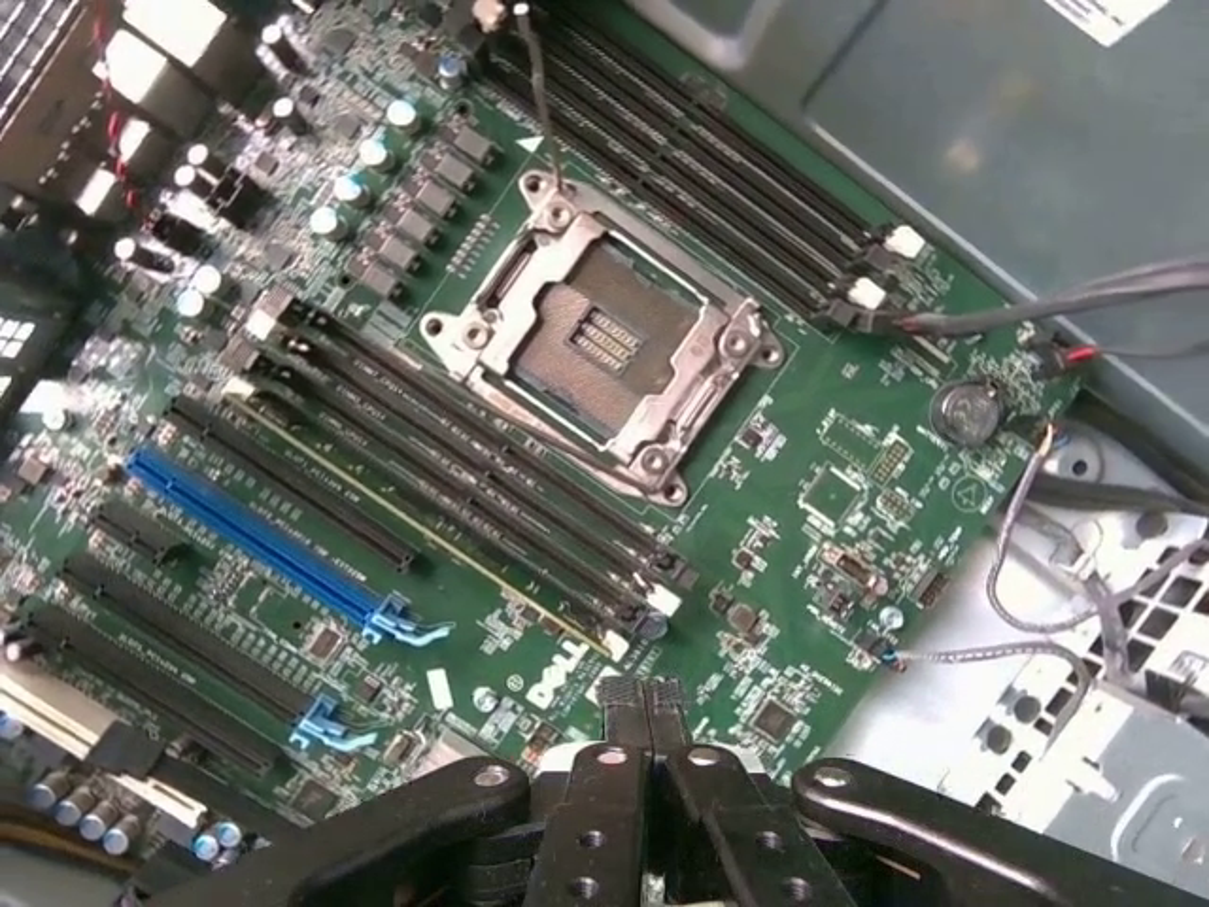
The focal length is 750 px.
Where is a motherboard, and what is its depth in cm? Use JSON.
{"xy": [446, 424], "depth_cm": 24.2}
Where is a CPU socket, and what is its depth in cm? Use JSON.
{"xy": [597, 335], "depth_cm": 24.2}
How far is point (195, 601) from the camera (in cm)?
24.3
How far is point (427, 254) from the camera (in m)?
0.239
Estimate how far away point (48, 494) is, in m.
0.238
